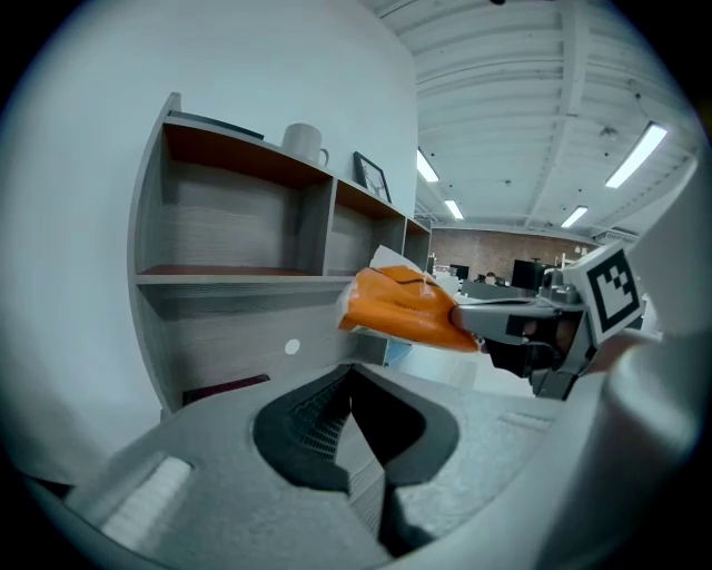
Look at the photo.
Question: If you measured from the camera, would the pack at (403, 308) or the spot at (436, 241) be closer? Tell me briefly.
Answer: The nearer one is the pack at (403, 308).

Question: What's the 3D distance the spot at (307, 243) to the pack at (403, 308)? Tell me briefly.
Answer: My estimate is 28.2 centimeters.

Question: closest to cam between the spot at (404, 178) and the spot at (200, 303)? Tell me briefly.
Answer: The spot at (200, 303) is the nearer one.

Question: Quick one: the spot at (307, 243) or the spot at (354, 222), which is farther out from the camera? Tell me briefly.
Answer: Farther: the spot at (354, 222)

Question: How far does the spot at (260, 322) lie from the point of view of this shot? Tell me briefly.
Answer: That's 37.9 centimeters.

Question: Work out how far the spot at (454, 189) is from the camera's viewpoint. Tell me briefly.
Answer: Close to 302.4 centimeters.

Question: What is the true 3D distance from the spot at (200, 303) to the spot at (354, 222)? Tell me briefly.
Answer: Looks like 48.0 centimeters.

